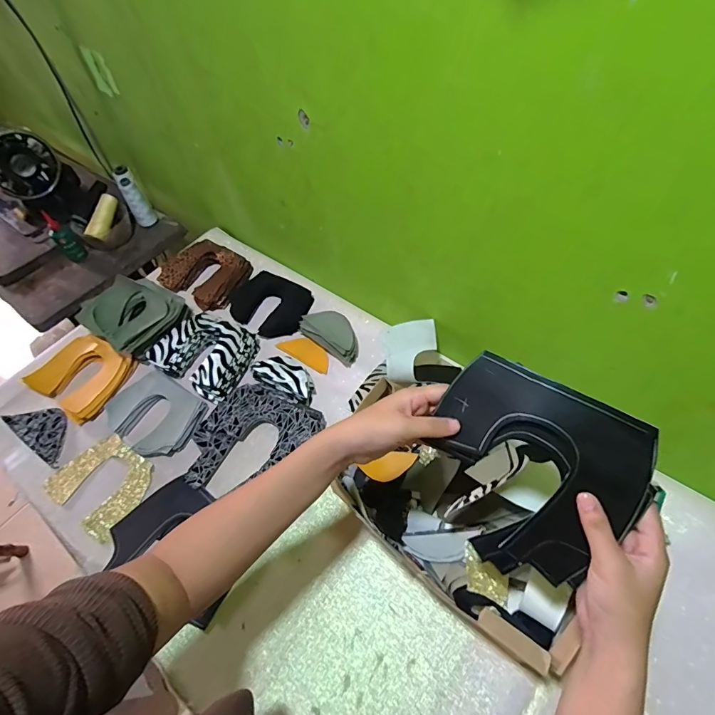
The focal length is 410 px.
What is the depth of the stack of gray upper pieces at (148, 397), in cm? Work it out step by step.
Edge pixels: (117, 394), (186, 444)
Physical size: about 14.6 cm
Apparent size = sqrt((186 - 117)^2 + (444 - 394)^2) = 85 px
Distance = focal length * physical size / apparent size = 410 * 14.6 / 85 = 70.4 cm
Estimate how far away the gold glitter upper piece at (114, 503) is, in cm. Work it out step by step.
Edge pixels: (148, 460), (89, 535)
Physical size: about 15.2 cm
Apparent size = sqrt((148 - 89)^2 + (535 - 460)^2) = 95 px
Distance = focal length * physical size / apparent size = 410 * 15.2 / 95 = 65.6 cm
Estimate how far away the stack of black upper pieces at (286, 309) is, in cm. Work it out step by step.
Edge pixels: (235, 291), (298, 328)
Physical size: about 14.7 cm
Apparent size = sqrt((298 - 235)^2 + (328 - 291)^2) = 73 px
Distance = focal length * physical size / apparent size = 410 * 14.7 / 73 = 82.6 cm
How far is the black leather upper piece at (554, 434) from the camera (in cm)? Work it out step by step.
Edge pixels: (434, 413), (647, 508)
Physical size: about 21.0 cm
Apparent size = sqrt((647 - 434)^2 + (508 - 413)^2) = 233 px
Distance = focal length * physical size / apparent size = 410 * 21.0 / 233 = 37.0 cm
